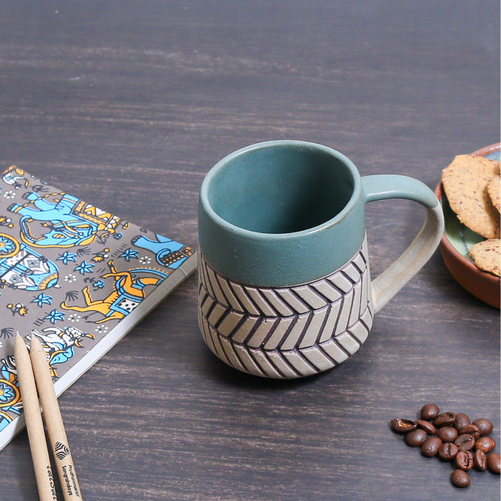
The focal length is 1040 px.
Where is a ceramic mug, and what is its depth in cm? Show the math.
Position in the image: (296, 257)
Endpoints: (238, 367), (347, 159)
Span in the image = √((347 - 238)² + (367 - 159)²) = 235 px
Actual span ≈ 11.3 cm
Depth = focal length · actual span / span in the image = 1040 · 11.3 / 235 = 50.0 cm
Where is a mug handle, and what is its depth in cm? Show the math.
Position in the image: (418, 243)
Endpoints: (378, 310), (407, 176)
Span in the image = √((407 - 378)² + (310 - 176)²) = 137 px
Actual span ≈ 6.9 cm
Depth = focal length · actual span / span in the image = 1040 · 6.9 / 137 = 52.4 cm
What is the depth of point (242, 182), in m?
0.52
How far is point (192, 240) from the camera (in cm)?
61.3
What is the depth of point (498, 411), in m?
0.53
